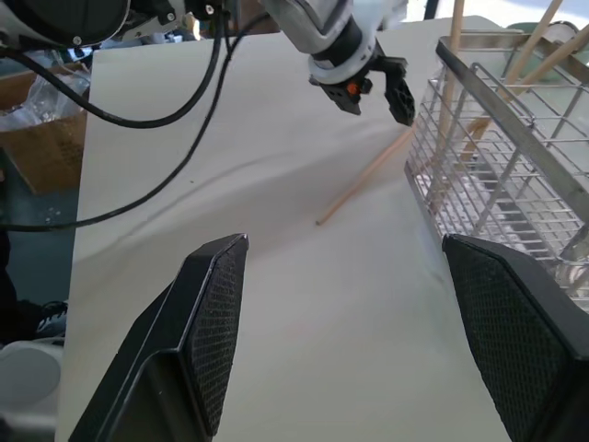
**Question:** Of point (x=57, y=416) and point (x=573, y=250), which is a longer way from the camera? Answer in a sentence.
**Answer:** Point (x=57, y=416) is more distant.

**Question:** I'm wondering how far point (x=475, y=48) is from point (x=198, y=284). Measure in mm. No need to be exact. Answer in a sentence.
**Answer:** They're about 306 millimeters apart.

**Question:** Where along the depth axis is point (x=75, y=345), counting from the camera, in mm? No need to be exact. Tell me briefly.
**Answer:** 250 millimeters or so.

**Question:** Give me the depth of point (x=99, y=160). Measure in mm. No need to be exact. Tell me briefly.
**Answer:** Approximately 394 millimeters.

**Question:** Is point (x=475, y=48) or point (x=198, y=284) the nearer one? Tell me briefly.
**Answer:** point (x=198, y=284)

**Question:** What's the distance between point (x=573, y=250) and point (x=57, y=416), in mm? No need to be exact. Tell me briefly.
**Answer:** About 304 millimeters apart.

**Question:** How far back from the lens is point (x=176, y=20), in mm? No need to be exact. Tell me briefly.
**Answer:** Roughly 276 millimeters from the viewpoint.

